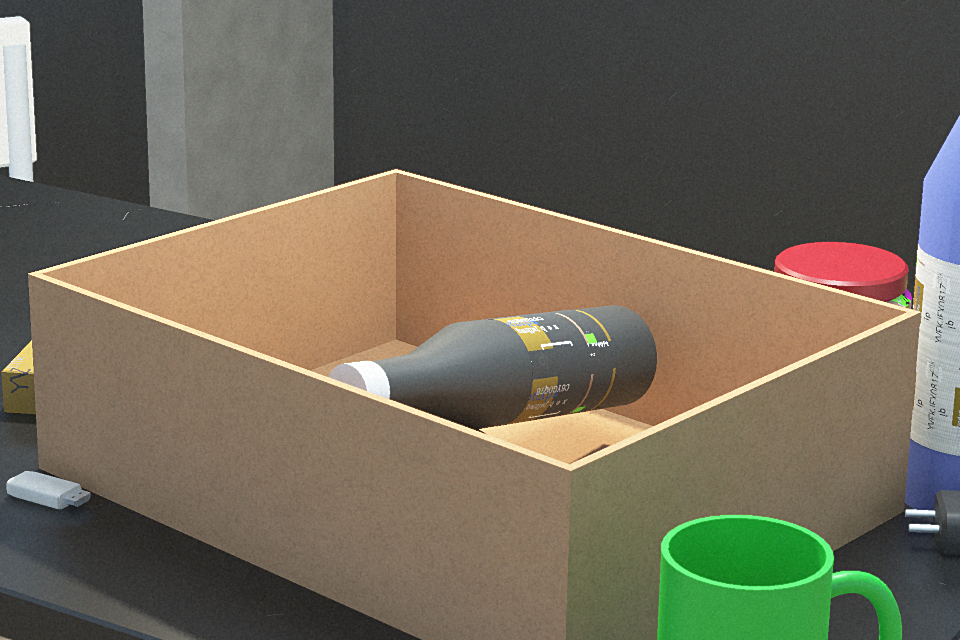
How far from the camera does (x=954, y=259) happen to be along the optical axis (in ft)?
4.033

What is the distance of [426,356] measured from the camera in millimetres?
1213

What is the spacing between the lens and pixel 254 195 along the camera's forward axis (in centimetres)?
333.0

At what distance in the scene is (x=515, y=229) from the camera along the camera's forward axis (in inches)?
56.28

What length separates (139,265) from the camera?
134.0 cm

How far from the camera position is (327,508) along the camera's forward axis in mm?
1158

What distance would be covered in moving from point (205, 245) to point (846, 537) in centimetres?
42.4

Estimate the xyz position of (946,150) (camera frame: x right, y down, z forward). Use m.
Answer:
(0.254, -0.092, 1.234)

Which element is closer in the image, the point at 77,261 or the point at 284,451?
the point at 284,451

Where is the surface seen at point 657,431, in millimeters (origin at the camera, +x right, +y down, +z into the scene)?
(84, 53, 1080)

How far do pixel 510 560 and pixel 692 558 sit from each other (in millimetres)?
98

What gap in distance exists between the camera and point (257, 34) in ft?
10.699

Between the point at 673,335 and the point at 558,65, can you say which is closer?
the point at 673,335

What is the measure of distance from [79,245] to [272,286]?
1.119 ft

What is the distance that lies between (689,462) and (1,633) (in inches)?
14.75

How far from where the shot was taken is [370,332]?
1.508 metres

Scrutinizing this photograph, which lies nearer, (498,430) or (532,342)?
(532,342)

